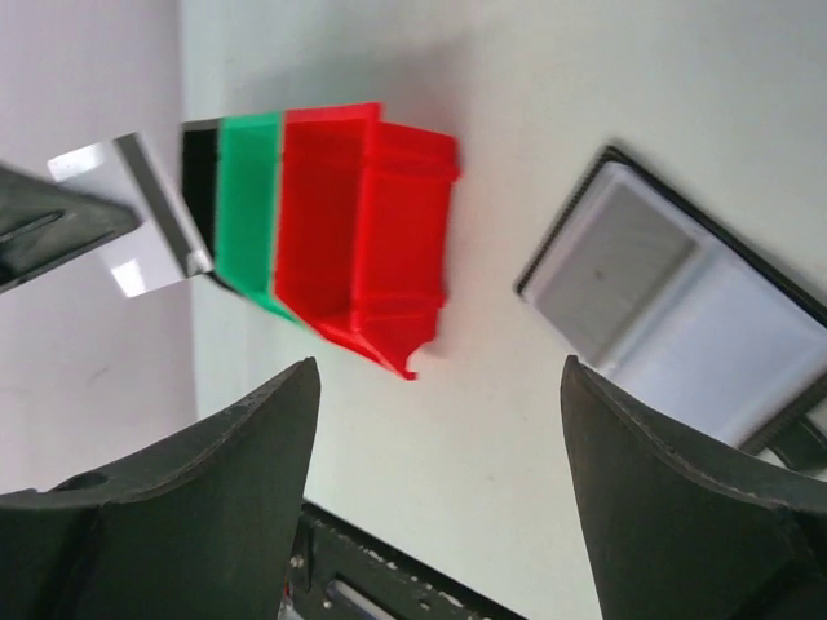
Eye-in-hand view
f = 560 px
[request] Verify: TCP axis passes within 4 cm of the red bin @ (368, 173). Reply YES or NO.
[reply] NO
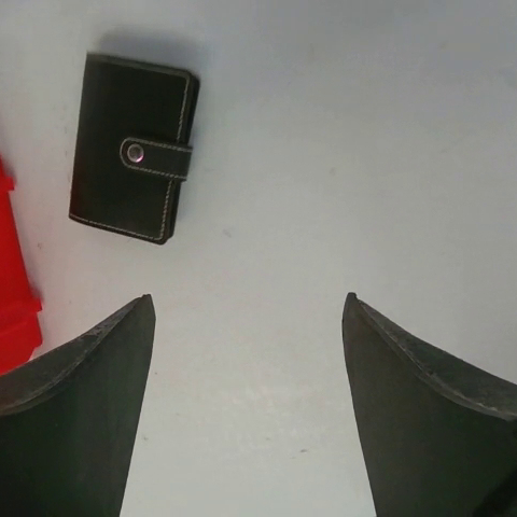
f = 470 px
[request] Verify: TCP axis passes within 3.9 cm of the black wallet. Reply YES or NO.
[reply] NO
